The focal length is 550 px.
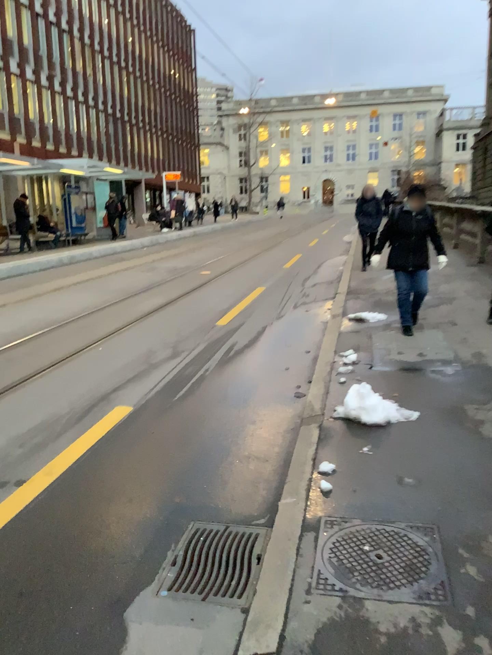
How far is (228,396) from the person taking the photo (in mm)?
4406

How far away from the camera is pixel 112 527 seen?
2.67m

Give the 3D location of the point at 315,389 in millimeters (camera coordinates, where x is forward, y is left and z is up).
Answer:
(4352, -561, -548)

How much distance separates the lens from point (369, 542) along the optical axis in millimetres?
2309

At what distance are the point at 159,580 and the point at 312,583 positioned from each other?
2.10ft

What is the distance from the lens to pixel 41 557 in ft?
8.05

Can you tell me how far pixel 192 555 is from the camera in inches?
95.8

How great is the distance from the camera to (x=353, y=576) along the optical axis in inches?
83.3

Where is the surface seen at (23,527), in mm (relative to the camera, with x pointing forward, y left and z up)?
(2693, 1095, -1022)

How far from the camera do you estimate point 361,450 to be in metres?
3.14

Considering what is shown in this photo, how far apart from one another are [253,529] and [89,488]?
101 centimetres

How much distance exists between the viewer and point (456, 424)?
3402 millimetres

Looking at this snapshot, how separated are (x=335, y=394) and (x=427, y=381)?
0.77 meters

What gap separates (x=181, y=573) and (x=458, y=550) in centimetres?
115

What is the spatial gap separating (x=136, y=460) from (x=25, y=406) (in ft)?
4.76

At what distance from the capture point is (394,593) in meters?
2.00

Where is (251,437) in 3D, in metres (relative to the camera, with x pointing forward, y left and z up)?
(3.62, -0.04, -0.78)
